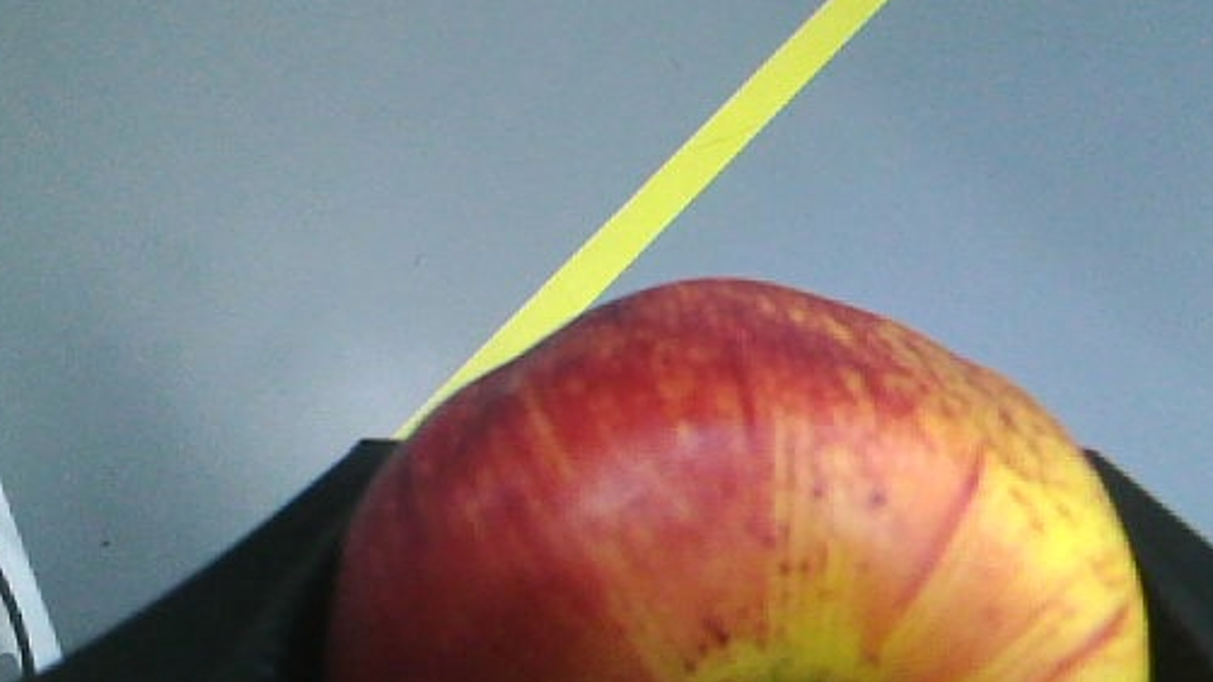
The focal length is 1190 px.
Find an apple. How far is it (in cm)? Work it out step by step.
Position in the image: (733, 574)
Endpoints: (339, 565), (1132, 565)
Size in pixels = 1132 - 339 = 793 px
True size ≈ 6.0 cm
Depth = focal length · true size / size in pixels = 1190 · 6.0 / 793 = 9.0 cm
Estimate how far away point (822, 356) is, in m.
0.094
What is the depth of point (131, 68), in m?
1.522
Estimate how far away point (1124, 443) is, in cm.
113.4
